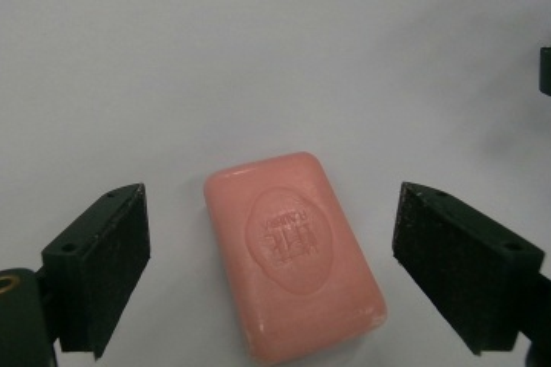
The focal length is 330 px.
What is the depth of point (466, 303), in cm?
7.2
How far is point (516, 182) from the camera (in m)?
0.17
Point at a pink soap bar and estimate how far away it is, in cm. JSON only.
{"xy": [308, 297], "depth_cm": 11.8}
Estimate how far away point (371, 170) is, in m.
0.17
